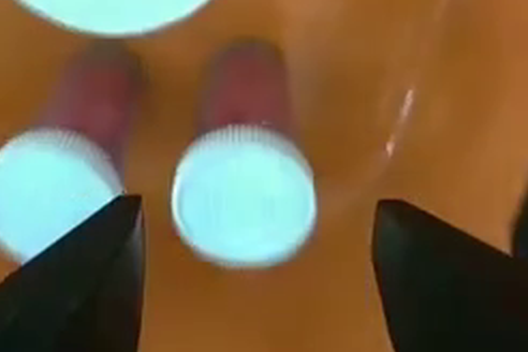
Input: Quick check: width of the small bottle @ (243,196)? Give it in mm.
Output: 23 mm
